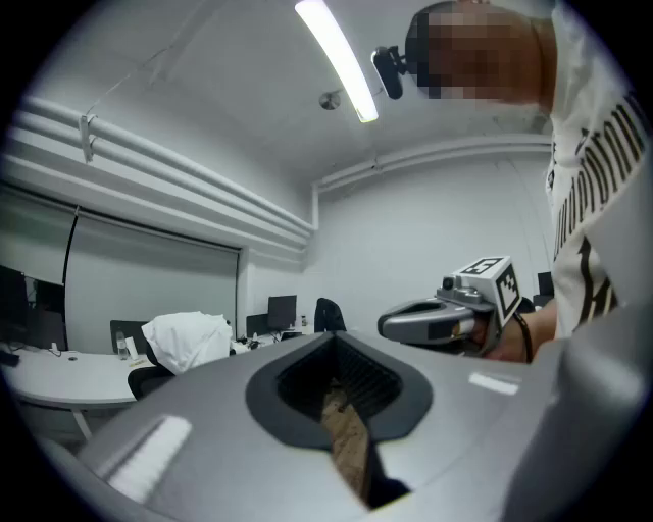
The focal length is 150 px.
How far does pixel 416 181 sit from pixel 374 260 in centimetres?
122.2

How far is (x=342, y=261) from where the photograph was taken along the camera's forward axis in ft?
6.99

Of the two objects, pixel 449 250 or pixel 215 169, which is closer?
pixel 215 169

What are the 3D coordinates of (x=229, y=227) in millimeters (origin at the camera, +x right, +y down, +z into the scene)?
(-1038, -339, 1445)

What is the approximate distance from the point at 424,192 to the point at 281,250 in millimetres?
2080

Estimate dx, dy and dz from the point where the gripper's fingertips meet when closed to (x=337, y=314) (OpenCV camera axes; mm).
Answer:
(79, 440, 1232)

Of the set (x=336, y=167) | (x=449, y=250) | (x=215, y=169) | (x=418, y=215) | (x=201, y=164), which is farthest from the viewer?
(x=336, y=167)

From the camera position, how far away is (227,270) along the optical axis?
1.54m

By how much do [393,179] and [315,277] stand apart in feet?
5.98

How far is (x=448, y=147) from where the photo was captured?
130.4 cm

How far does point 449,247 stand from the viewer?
58.87 inches

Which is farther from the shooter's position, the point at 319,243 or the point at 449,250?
the point at 319,243

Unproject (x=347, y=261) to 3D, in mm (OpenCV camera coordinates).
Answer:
(271, 21, 2093)

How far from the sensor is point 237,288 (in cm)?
160.3

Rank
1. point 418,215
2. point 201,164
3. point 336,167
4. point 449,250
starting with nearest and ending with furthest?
point 201,164, point 449,250, point 418,215, point 336,167

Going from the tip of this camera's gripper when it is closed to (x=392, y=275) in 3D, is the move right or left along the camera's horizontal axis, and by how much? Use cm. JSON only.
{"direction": "right", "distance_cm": 77.5}

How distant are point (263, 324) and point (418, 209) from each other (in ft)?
7.57

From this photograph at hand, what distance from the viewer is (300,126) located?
1509 mm

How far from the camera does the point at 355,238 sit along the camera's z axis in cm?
209.0

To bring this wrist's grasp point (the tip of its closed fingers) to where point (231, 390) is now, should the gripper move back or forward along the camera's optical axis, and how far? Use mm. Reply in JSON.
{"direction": "back", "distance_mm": 57}

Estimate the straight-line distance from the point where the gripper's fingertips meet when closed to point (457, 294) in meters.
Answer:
0.18

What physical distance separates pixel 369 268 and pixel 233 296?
1683mm

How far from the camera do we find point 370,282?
189.3 cm

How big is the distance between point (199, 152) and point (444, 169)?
2.87 metres

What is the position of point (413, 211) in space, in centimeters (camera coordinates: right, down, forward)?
(108.8, -61.5, 175.3)

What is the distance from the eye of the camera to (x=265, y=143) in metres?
1.68

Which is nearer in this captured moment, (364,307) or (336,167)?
(364,307)
